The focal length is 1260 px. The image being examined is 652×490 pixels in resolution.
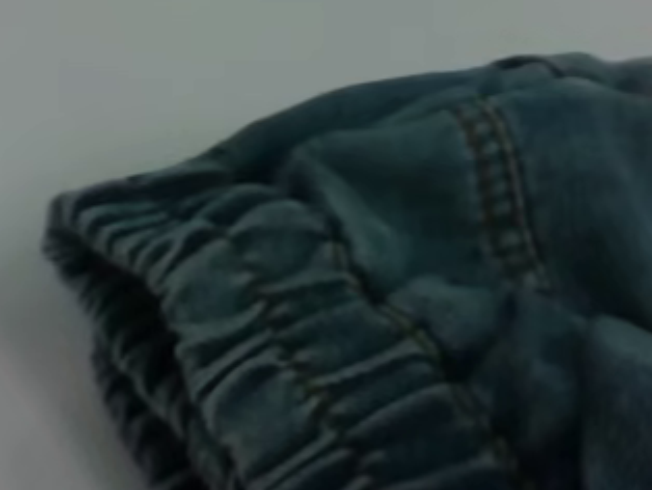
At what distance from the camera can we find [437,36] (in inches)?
14.11

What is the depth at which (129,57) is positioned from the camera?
0.308m

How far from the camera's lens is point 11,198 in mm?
262

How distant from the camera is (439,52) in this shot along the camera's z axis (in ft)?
1.156

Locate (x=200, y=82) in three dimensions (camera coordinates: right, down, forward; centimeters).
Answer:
(-3.1, -4.0, 31.0)

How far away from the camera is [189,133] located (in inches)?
11.57

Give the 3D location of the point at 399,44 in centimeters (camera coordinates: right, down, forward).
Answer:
(2.0, -5.5, 34.9)

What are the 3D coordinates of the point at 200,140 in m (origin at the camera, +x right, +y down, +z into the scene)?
(-0.029, -0.025, 0.294)

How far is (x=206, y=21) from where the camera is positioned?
33.0 centimetres

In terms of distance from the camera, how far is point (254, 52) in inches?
12.82

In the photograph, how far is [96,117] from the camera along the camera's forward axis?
0.944 ft

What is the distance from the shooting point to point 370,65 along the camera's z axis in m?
0.338
